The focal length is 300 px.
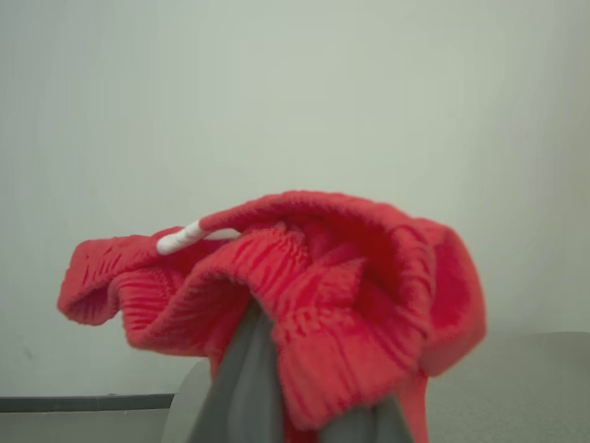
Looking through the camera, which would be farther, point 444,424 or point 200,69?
point 200,69

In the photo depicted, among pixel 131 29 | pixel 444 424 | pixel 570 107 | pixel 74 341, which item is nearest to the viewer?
pixel 444 424

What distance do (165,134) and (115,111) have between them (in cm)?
11.4

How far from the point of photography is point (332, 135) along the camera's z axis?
78.2cm

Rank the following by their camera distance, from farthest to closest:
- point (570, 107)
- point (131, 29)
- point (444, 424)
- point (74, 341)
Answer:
point (570, 107) > point (74, 341) > point (131, 29) > point (444, 424)

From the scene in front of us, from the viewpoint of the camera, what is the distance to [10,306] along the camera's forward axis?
2.363 ft

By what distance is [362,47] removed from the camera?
0.738 meters

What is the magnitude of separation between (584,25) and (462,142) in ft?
1.552

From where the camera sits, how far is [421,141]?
2.746 feet

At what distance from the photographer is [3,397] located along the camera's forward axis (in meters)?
0.770

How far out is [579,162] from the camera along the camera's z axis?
966mm

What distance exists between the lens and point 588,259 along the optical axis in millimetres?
965

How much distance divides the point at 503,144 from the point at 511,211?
21.9 cm

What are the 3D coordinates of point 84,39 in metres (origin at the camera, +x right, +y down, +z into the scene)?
(-0.445, -0.386, 0.622)

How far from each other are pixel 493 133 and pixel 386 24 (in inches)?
17.05

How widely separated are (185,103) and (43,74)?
0.973ft

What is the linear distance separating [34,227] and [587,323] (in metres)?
1.532

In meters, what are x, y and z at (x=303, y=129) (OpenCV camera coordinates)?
(0.023, -0.228, 0.764)

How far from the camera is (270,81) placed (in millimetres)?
718

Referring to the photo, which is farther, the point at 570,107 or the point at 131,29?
the point at 570,107

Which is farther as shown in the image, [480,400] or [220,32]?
[220,32]

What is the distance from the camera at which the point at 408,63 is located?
0.769m

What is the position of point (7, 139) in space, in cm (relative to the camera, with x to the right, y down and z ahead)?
(-62.9, -18.0, 63.5)
